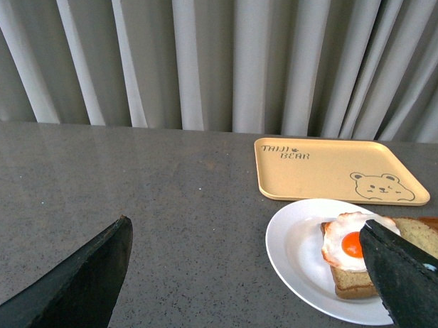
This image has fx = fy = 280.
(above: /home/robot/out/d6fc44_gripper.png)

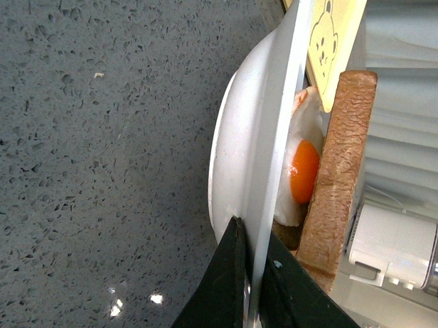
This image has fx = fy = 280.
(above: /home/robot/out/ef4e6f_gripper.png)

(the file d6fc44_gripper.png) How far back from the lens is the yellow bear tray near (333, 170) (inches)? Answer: approximately 22.7 inches
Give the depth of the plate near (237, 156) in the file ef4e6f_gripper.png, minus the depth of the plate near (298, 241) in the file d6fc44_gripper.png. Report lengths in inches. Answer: -12.4 inches
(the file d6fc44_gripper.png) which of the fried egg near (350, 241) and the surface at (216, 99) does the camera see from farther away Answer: the surface at (216, 99)
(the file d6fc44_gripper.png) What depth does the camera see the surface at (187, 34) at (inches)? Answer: approximately 23.1 inches
